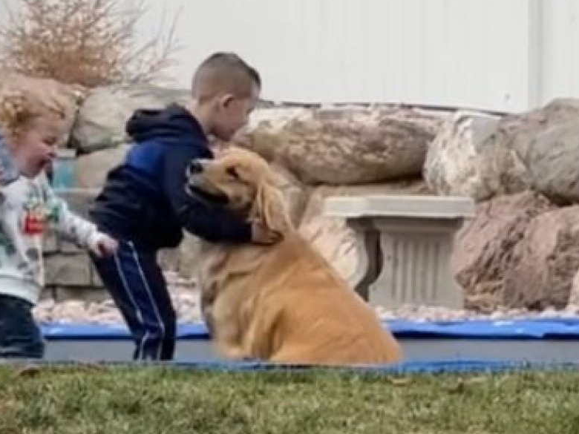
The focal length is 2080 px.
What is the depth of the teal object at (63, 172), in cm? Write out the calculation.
Edge pixels: (64, 148), (62, 190)
Real size ≈ 26.0 cm
Size in pixels = √((64 - 62)² + (190 - 148)²) = 42 px
Distance from the camera = focal length × real size / size in pixels = 2080 × 26.0 / 42 = 1287.6 cm
